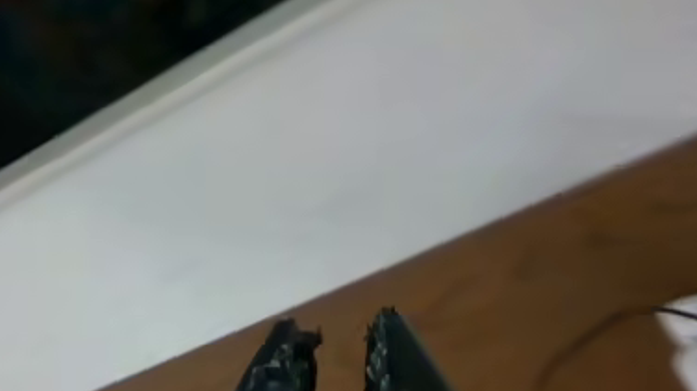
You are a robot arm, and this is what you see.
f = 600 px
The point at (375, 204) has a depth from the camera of 74.5 cm.
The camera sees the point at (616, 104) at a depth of 68.9 cm.
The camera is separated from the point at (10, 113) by 95.6 cm.
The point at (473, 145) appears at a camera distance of 70.3 cm.
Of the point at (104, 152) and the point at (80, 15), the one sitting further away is the point at (80, 15).
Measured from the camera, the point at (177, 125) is 65.2 cm away.
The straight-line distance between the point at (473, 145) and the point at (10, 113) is 75.2 cm.
